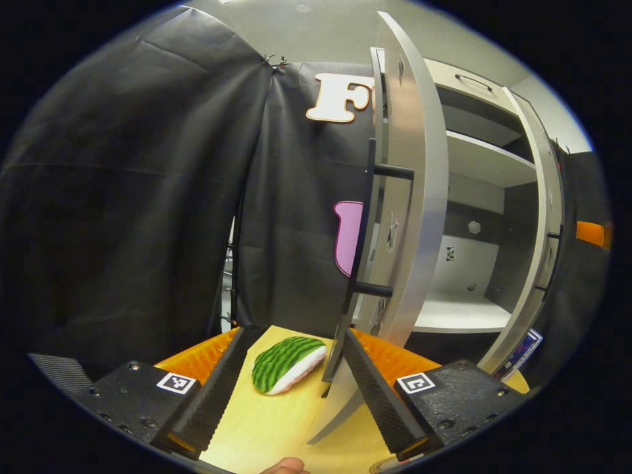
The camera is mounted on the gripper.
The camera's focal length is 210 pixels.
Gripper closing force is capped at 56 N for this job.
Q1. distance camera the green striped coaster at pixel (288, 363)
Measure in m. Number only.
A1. 0.42

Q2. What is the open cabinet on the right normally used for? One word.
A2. Storage

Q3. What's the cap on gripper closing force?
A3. 56 N

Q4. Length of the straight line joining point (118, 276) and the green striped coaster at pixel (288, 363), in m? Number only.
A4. 0.44

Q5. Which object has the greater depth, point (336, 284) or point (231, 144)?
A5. point (336, 284)

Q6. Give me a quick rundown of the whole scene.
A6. A two-jaw gripper is reaching toward a green striped, watermelon-like item on a light yellow surface. An open cabinet with shelves stands on the right, its door swung toward the camera. Black sheeting hangs behind, with a white letter F and a pink shape on it.

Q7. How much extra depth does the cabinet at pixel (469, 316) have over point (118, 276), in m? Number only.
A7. 0.11

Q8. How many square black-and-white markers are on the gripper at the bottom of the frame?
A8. There are two markers on the gripper.

